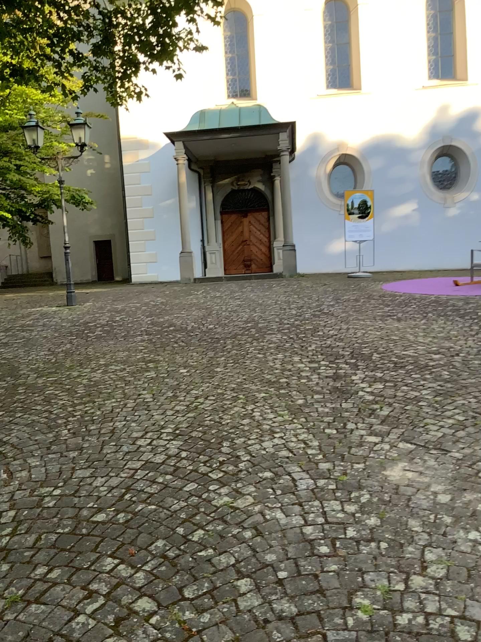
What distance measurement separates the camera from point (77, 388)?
4566 millimetres

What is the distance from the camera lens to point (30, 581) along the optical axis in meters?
2.02

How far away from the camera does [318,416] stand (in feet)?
11.8

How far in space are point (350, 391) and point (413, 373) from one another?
643 mm

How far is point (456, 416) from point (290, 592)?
6.54 feet

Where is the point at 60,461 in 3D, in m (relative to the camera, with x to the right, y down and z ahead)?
(-1.02, 0.84, 3.06)

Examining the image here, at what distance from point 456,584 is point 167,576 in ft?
3.36

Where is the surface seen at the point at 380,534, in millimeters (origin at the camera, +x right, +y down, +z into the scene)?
(571, 889, 2168)

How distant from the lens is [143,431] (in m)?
3.47

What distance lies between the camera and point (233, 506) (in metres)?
2.44

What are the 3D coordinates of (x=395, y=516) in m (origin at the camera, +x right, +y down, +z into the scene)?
(0.67, 0.87, 2.30)

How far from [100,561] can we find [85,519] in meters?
0.35

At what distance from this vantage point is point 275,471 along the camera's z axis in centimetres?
279

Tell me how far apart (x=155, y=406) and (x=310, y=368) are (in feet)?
4.83

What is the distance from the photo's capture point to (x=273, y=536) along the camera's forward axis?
2.19 m

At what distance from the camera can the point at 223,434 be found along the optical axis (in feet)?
11.0

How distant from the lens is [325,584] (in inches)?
74.0
